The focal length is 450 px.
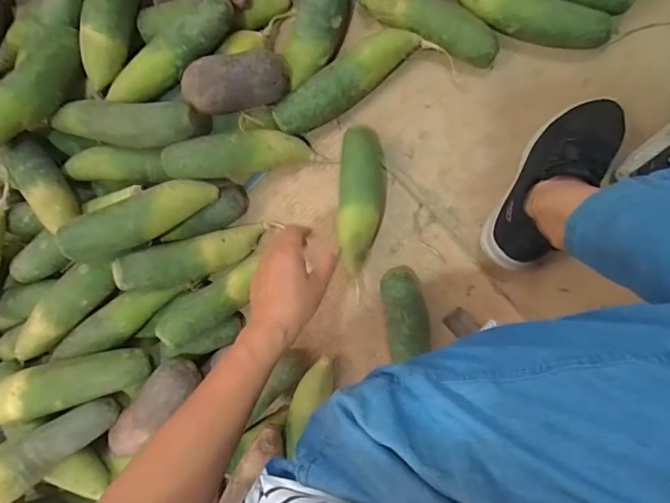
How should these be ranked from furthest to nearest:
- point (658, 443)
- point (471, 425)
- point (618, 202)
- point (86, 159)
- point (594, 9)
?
point (86, 159) > point (594, 9) > point (618, 202) > point (471, 425) > point (658, 443)

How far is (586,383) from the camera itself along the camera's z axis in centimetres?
24.0

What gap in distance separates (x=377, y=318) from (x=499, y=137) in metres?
0.302

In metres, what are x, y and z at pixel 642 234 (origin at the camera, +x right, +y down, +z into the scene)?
(0.234, -0.013, 0.332)

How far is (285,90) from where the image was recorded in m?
0.612

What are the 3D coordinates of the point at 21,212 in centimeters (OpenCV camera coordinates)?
(-44.2, -5.5, 65.2)

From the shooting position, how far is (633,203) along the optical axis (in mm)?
355

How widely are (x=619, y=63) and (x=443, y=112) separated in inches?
9.21

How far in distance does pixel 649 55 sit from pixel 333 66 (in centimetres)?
41.1

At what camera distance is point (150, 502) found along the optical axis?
0.291 metres

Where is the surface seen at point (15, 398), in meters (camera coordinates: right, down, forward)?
(-0.385, 0.177, 0.558)

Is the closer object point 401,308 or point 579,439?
point 579,439

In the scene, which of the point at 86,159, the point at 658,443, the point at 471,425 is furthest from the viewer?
the point at 86,159

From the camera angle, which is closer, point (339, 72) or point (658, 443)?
point (658, 443)

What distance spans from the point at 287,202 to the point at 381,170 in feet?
0.475

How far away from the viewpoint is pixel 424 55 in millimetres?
613

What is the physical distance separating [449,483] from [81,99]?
0.631 metres

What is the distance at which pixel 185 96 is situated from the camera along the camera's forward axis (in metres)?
0.573

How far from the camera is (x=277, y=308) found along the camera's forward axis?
0.411 m

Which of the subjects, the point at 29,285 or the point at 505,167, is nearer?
the point at 505,167

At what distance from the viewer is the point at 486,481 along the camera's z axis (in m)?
0.242

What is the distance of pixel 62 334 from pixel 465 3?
26.56 inches

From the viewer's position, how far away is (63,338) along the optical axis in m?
0.610
